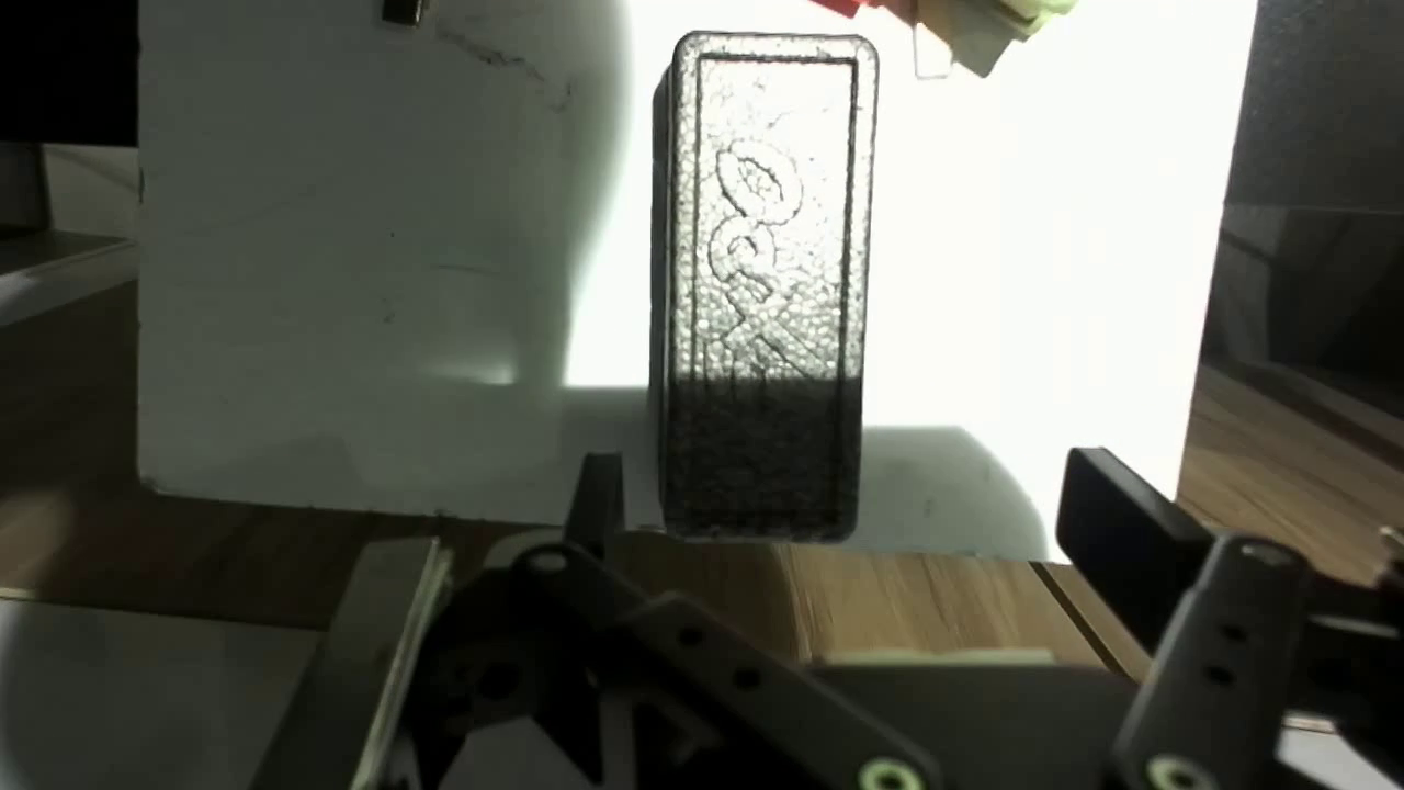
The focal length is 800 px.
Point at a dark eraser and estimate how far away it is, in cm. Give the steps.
Position in the image: (772, 94)
Edges: (664, 283), (865, 290)
Size in the image = √((865 - 664)² + (290 - 283)²) = 201 px
True size ≈ 4.8 cm
Distance from the camera = focal length · true size / size in the image = 800 · 4.8 / 201 = 19.1 cm
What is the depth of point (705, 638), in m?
0.090
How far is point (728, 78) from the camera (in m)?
0.181
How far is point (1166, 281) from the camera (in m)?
0.216
